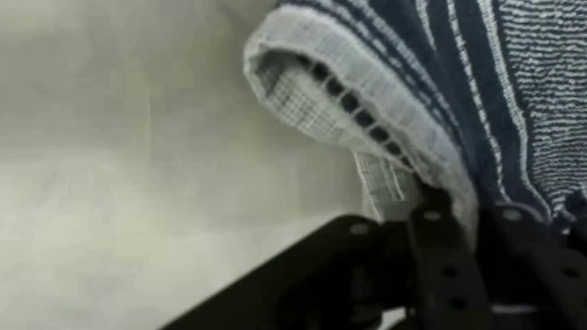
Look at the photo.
1. What distance is the surface at <280, 228> from the camera at?
[a] 4.8 inches [b] 35.8 inches [c] 18.3 inches [d] 9.4 inches
d
2. depth of the surface at <536, 56>
[a] 12.3 inches [b] 8.5 inches
b
3. Give the depth of the surface at <230, 8> relative to the camera.
[a] 2.1 inches [b] 7.7 inches [c] 4.0 inches
b
4. From the surface at <536, 56>, how far is the surface at <230, 8>?
[a] 1.4 inches [b] 2.7 inches [c] 5.2 inches [d] 0.7 inches
c
5. Of the surface at <82, 1> and the surface at <536, 60>, which one is farther from the camera?
[a] the surface at <536, 60> [b] the surface at <82, 1>
a
6. Tell me the distance from the viewpoint to the surface at <8, 321>.
[a] 5.9 inches [b] 8.5 inches [c] 4.1 inches
b
7. is the surface at <139, 176> closer than 4.3 inches to the camera
[a] Yes [b] No
b
